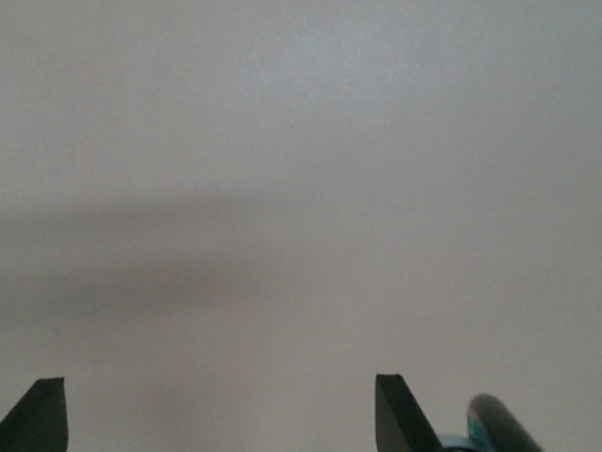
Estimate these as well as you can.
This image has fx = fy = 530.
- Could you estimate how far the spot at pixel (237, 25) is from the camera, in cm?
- 58.1 centimetres.
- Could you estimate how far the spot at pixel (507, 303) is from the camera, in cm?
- 67.1 centimetres.
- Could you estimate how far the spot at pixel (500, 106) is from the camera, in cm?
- 62.2 centimetres.
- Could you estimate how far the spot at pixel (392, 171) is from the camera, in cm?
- 62.8 centimetres.
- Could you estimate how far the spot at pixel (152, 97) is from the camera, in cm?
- 58.9 centimetres.
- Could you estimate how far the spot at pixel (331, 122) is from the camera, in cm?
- 61.1 centimetres.
